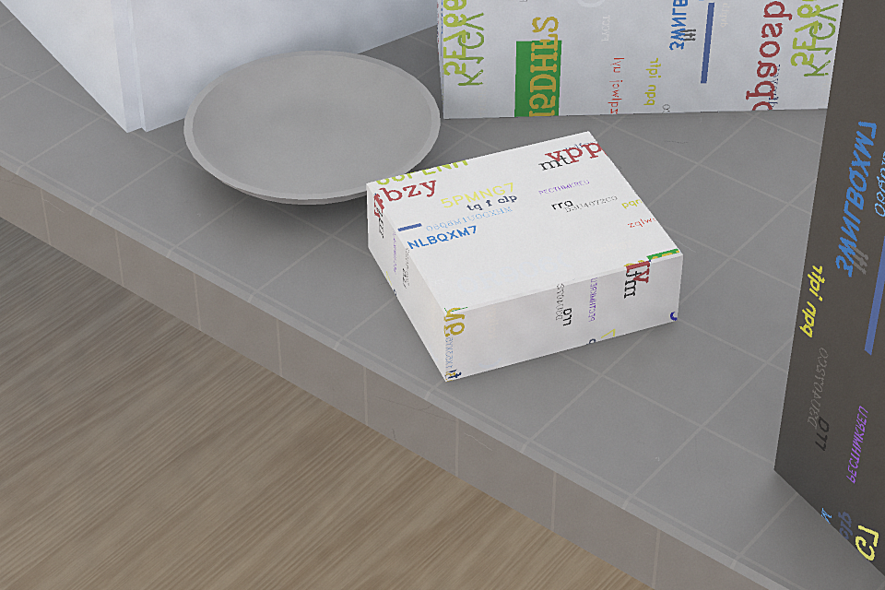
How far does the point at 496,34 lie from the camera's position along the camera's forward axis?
0.723 meters

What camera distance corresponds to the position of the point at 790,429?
591 mm

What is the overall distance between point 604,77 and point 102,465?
0.821 metres

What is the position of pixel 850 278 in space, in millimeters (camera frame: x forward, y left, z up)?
(539, -108, 4)

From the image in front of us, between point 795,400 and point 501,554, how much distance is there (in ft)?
2.744

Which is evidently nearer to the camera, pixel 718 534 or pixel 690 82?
pixel 718 534

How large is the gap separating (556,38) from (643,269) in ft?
0.401

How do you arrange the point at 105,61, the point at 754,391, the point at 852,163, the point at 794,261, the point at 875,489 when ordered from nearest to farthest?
the point at 852,163, the point at 875,489, the point at 754,391, the point at 794,261, the point at 105,61

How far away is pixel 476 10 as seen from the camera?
716 mm

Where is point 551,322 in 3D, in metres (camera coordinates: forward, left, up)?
(0.638, -0.034, -0.009)

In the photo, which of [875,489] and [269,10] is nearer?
[875,489]

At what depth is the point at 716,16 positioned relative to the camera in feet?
2.369

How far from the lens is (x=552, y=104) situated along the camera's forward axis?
0.744 m

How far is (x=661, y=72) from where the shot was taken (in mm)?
737

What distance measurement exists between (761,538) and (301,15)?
0.281 m

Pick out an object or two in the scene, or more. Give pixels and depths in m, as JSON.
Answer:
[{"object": "bowl", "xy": [311, 125], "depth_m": 0.737}]

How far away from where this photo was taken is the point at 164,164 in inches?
28.57

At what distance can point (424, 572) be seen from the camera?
139.1 centimetres
